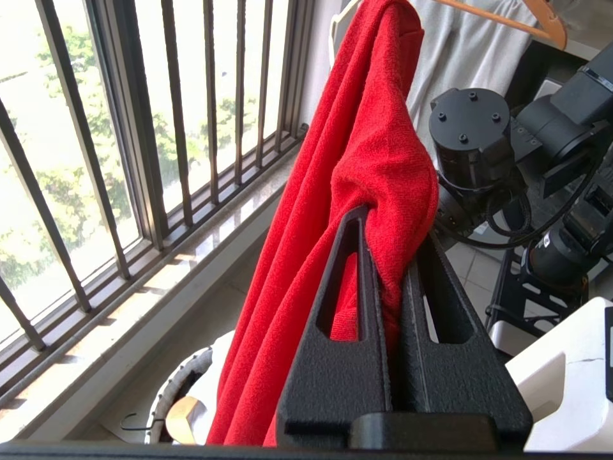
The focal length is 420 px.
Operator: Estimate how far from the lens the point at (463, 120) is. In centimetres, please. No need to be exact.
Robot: 30 cm
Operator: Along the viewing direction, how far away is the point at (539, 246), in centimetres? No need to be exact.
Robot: 63 cm
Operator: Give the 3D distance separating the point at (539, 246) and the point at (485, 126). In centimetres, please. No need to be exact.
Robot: 42 cm
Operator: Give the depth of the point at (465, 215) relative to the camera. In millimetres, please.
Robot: 353 mm
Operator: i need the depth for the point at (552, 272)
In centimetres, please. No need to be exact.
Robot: 62 cm
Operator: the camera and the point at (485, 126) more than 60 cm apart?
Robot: no
